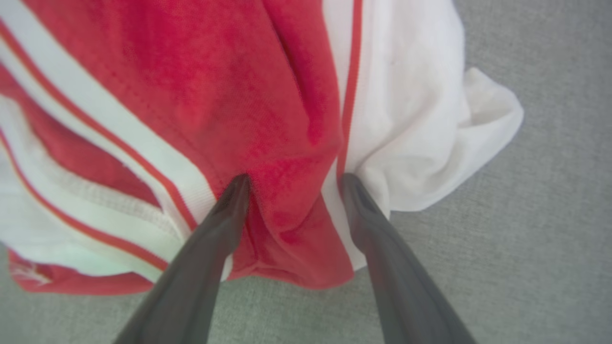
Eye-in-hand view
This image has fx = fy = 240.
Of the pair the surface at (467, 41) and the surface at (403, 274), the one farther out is the surface at (467, 41).
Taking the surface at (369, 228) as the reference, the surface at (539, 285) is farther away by 1 inch.
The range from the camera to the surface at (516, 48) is 4 inches.
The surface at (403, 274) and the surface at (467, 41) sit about 4 inches from each other.
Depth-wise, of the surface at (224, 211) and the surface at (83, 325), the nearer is the surface at (224, 211).
